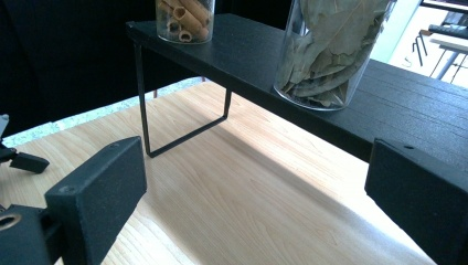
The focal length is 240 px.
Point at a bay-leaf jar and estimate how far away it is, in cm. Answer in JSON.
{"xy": [333, 28], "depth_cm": 15.7}
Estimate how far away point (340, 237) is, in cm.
33.7
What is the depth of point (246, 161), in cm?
43.9
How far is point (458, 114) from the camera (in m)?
0.203
